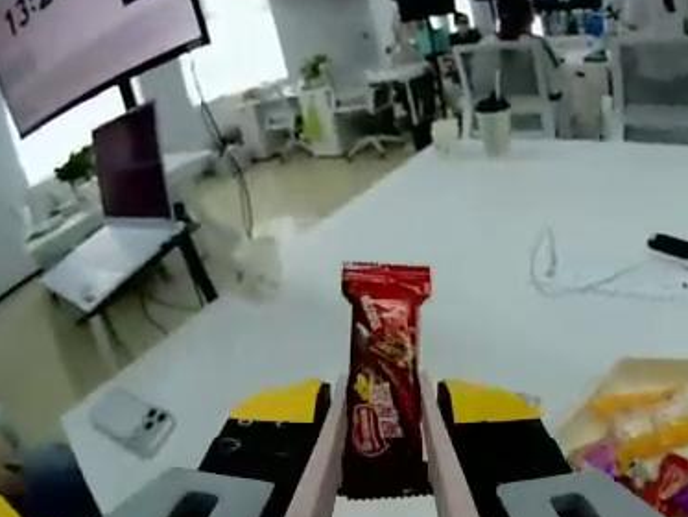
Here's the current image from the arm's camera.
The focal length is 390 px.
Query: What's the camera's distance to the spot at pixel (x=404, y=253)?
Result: Depth: 0.64m.
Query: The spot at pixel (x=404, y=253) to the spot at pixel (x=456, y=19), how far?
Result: Just about 3.87m.
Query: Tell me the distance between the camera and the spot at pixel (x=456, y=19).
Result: I'd estimate 3.42m.
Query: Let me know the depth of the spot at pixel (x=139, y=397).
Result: Around 0.47m.
